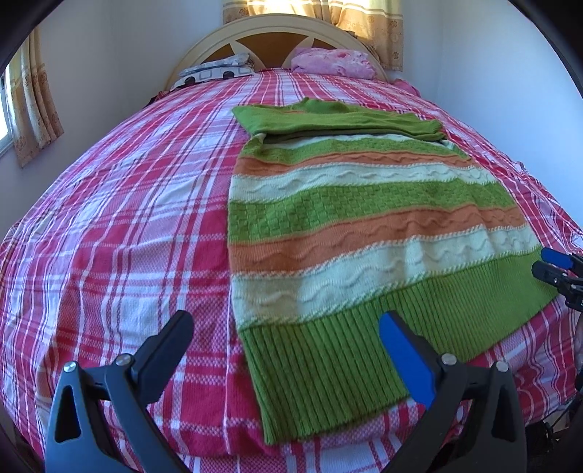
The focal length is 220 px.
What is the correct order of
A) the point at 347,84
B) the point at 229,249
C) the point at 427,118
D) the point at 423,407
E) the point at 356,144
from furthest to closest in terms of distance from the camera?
the point at 347,84
the point at 427,118
the point at 356,144
the point at 229,249
the point at 423,407

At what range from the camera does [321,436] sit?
3.65 inches

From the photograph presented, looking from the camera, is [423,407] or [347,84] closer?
[423,407]

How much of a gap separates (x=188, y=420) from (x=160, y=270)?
0.119 m

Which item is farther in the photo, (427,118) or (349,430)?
(427,118)

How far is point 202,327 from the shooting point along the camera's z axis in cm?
13.9

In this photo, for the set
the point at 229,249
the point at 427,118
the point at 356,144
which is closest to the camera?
the point at 229,249

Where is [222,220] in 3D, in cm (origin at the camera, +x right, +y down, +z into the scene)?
(-5.6, -2.5, 19.6)

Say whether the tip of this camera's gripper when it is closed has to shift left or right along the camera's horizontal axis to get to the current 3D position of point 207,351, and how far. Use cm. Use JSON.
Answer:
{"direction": "left", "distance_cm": 5.1}

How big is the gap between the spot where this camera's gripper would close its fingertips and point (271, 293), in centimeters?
1.9

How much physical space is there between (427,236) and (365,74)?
1464 mm

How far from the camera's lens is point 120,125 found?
0.630 metres

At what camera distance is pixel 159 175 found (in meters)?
0.264

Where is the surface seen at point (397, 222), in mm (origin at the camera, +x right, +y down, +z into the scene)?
(98, -22, 174)

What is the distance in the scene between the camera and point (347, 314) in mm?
136

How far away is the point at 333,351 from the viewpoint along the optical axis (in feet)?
0.407

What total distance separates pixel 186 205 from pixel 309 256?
139 mm

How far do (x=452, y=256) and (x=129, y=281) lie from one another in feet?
0.925

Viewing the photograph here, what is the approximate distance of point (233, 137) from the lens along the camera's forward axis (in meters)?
0.337

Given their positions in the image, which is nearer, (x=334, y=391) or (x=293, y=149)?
(x=334, y=391)

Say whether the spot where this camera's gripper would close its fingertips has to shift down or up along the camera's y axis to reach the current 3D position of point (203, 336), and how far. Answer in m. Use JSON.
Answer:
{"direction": "down", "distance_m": 0.025}

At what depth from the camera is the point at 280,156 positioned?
265 mm

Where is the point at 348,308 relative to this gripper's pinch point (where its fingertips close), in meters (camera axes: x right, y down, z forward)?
(0.042, 0.005, 0.008)

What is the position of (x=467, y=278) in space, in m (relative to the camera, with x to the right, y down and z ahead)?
(0.157, 0.027, 0.142)

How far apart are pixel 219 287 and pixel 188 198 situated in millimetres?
117

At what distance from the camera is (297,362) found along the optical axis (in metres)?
0.120

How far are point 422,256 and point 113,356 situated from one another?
10.23 inches
